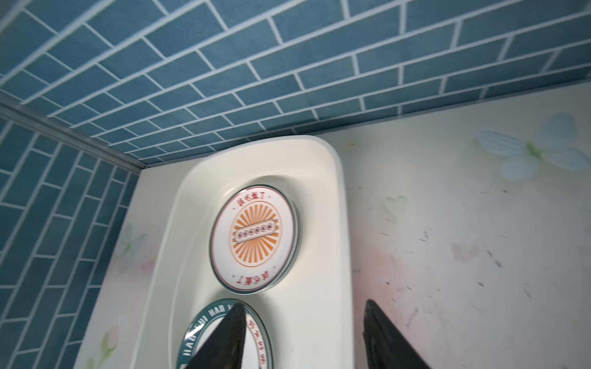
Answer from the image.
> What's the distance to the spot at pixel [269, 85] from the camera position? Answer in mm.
360
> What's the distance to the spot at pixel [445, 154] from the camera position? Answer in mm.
326
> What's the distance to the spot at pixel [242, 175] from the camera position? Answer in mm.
427
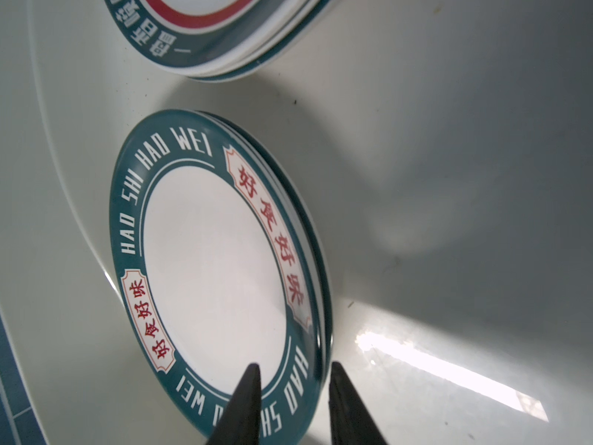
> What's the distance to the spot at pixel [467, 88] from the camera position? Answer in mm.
80
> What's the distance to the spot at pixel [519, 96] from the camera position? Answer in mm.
75
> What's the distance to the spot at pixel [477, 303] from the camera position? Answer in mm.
90
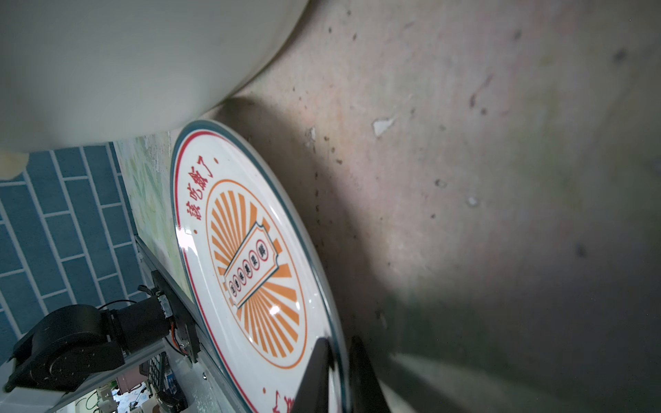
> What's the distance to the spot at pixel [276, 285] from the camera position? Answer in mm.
119
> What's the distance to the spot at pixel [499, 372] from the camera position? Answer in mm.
60
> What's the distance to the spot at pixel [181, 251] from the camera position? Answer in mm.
202
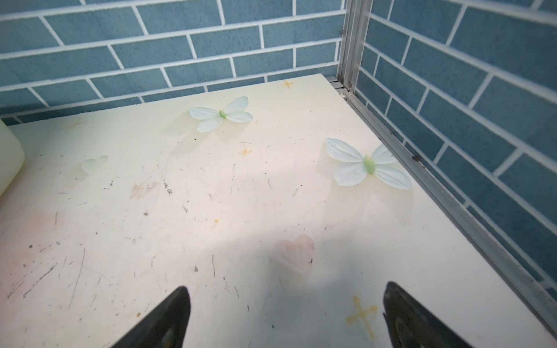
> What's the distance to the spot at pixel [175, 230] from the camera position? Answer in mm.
199
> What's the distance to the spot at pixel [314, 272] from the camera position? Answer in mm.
168
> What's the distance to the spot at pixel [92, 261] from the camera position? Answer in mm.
183
